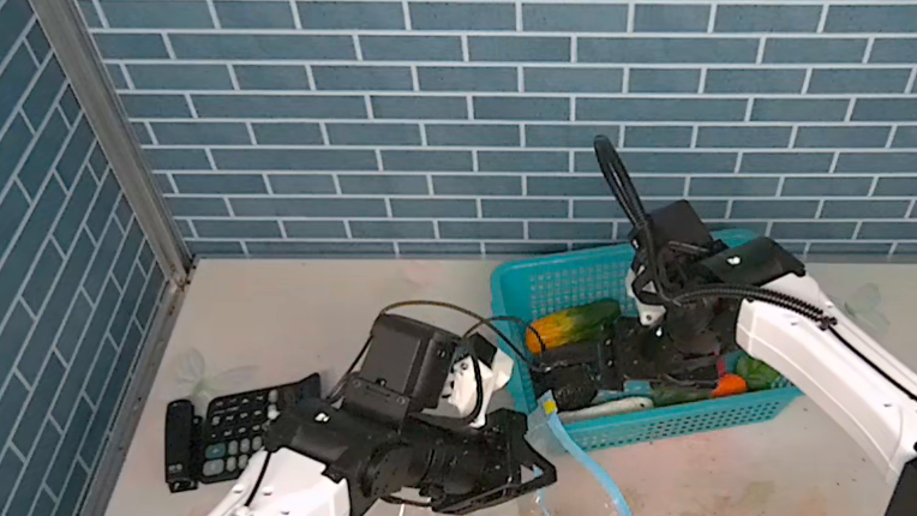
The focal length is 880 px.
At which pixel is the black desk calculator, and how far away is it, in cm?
(229, 418), 104.8 cm
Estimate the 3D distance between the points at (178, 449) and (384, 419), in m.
0.487
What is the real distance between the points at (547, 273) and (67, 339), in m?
0.559
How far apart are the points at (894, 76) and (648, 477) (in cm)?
55.7
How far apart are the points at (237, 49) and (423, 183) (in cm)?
27.6
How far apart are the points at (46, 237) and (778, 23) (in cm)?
84.6
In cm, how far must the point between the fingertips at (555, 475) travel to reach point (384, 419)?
21.2
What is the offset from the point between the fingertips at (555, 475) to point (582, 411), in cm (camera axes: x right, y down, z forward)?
2.9, -4.0, 22.3
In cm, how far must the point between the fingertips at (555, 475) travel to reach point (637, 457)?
24.1
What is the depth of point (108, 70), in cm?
103.5
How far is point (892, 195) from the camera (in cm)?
119.2
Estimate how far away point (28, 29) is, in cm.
94.1
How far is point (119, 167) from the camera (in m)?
1.115
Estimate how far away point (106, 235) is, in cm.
109.2
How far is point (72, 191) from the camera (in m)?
1.022
